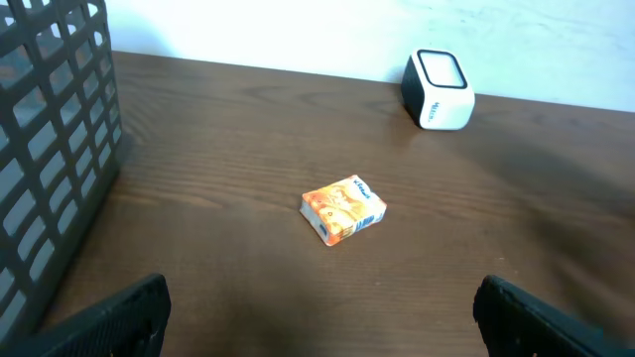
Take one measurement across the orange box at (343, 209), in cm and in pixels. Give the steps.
Real span ≈ 5.4 cm
Opposite edges: (331, 185), (355, 231)
Span in pixels = √((355 - 331)² + (231 - 185)²) = 52 px
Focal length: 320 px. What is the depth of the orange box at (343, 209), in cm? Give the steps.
Distance = focal length · real span / span in pixels = 320 · 5.4 / 52 = 33.2 cm
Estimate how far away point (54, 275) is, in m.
0.231
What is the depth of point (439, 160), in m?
0.451
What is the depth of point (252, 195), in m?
0.343
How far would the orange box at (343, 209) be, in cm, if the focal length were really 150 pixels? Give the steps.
Distance = focal length · real span / span in pixels = 150 · 5.4 / 52 = 15.6 cm
